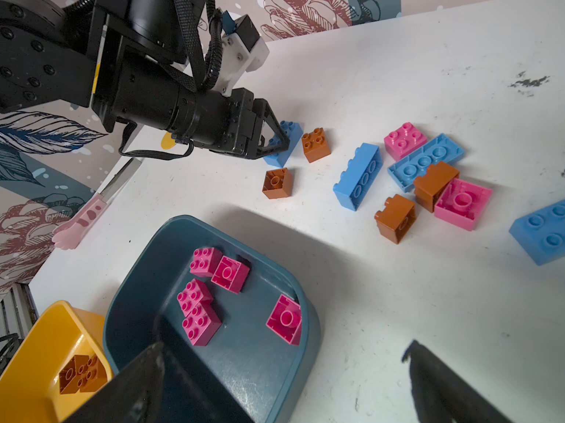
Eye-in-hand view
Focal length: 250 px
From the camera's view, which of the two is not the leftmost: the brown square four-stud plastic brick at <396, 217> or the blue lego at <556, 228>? the blue lego
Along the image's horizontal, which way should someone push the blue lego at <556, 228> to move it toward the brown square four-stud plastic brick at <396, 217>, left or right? left
